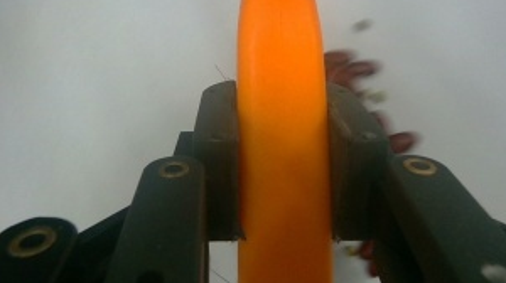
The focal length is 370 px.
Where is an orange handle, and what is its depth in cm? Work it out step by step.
Pixel: (285, 248)
Edge pixels: (238, 116), (326, 116)
Size in pixels = 326 - 238 = 88 px
Physical size: about 2.1 cm
Depth = focal length * physical size / size in pixels = 370 * 2.1 / 88 = 8.8 cm
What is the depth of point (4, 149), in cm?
22.8
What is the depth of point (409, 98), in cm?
17.5
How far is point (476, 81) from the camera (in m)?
0.169
